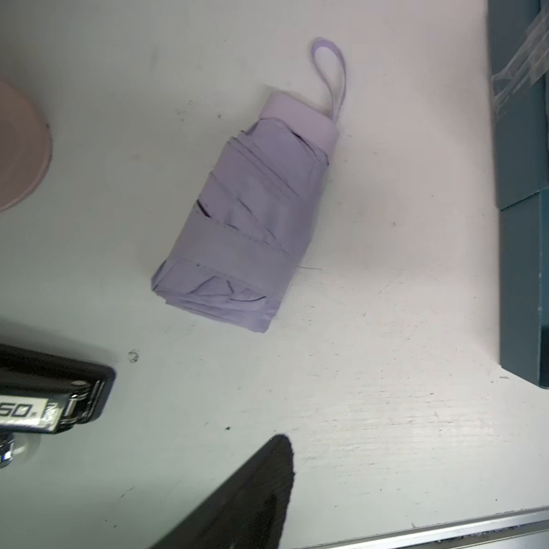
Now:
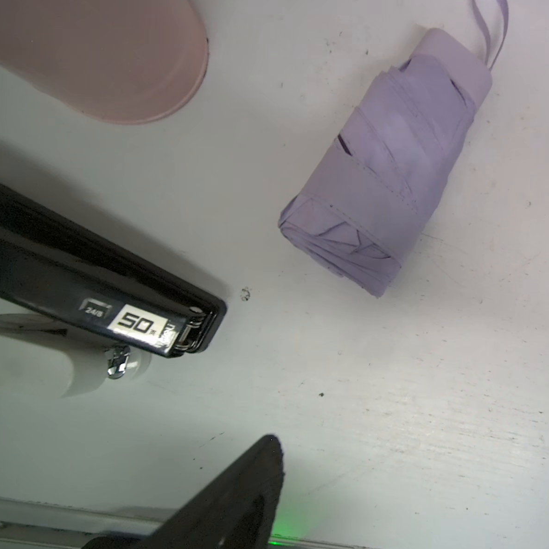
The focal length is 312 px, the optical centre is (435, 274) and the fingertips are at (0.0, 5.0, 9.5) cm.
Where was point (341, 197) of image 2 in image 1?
[207, 255]
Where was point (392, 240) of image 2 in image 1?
[265, 282]
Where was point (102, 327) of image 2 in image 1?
out of view
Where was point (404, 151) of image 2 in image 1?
[261, 205]
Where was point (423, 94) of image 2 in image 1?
[271, 153]
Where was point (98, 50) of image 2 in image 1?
out of view
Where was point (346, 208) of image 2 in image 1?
[213, 264]
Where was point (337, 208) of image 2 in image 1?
[205, 265]
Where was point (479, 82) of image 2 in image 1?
[324, 133]
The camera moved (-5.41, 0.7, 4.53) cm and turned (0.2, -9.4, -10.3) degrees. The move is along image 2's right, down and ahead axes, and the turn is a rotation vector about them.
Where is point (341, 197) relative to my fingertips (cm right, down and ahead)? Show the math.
Same point in image 1: (207, 255)
Lens distortion: small
Without the rotation = (207, 255) rotated by (-0.2, 9.4, 10.3) degrees = (284, 226)
Shift in x = 284 - 341 = -57 px
Pixels from centre = 284 - 435 = -151 px
Depth = (focal length * move right - pixels from centre * move ahead) / shift = (312 * (-5.41) - (-151) * 4.53) / (-57) = (-1687.92 - (-684.03)) / (-57) = -1003.89 / (-57) = 17.6 cm
Right of the camera: about -5.3 cm
Down from the camera: about -4.1 cm
From the fingertips = (right, down, depth) - fingertips = (-5.3, -4.1, 17.6) - (0.0, 5.0, 9.5) = (-5.3, -9.1, 8.1) cm
Would closing now pinch that exact spot? no
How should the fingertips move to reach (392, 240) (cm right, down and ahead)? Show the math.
Same point in image 1: (265, 282)
Lens distortion: small
Without the rotation = (265, 282) rotated by (-0.2, 9.4, 10.3) degrees = (327, 258)
Shift in x = 327 - 392 = -65 px
Pixels from centre = 327 - 435 = -108 px
Depth = (focal length * move right - pixels from centre * move ahead) / shift = (312 * (-5.41) - (-108) * 4.53) / (-65) = (-1687.92 - (-489.24)) / (-65) = -1198.68 / (-65) = 18.4 cm
Right of the camera = (x - centre x) * depth / focal length = (392 - 435) * 18.4 / 312 = -2.5 cm
Down from the camera = (y - centre y) * depth / focal length = (240 - 274) * 18.4 / 312 = -2.0 cm
From the fingertips = (right, down, depth) - fingertips = (-2.5, -2.0, 18.4) - (0.0, 5.0, 9.5) = (-2.5, -7.0, 8.9) cm
Would closing now pinch that exact spot? no
